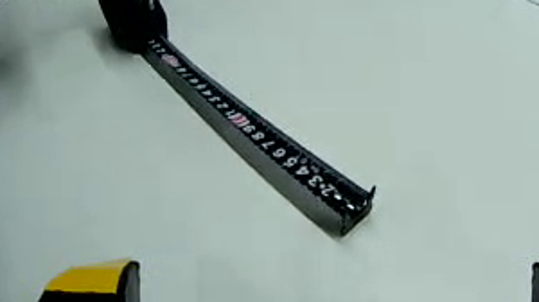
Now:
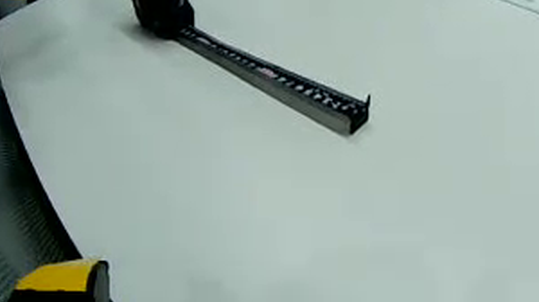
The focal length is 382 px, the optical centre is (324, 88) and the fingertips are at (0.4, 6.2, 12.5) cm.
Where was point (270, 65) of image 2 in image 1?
[246, 104]
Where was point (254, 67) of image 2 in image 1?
[225, 105]
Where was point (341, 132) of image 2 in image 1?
[331, 231]
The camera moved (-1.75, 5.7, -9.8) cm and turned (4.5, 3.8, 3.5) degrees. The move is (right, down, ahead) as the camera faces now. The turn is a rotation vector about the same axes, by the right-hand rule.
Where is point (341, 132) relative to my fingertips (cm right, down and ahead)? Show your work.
Match in image 1: (331, 231)
Lens distortion: small
Corrected for the turn = (331, 231) rotated by (-4.5, -3.8, -3.5) degrees = (315, 266)
Parallax in y = 266 - 132 = 134 px
Pixels from centre = 266 - 88 = 178 px
Depth = (focal length · move down - pixels from centre · move ahead) / parallax = (382 · 5.7 - 178 · (-9.8)) / 134 = (2177.4 - (-1744.4)) / 134 = 3921.8 / 134 = 29.3 cm
Right of the camera = (x - centre x) · depth / focal length = (341 - 324) · 29.3 / 382 = 1.3 cm
Down from the camera = (y - centre y) · depth / focal length = (132 - 88) · 29.3 / 382 = 3.4 cm
From the fingertips = (right, down, depth) - fingertips = (1.3, 3.4, 29.3) - (0.4, 6.2, 12.5) = (0.9, -2.8, 16.8) cm
Between the fingers? no
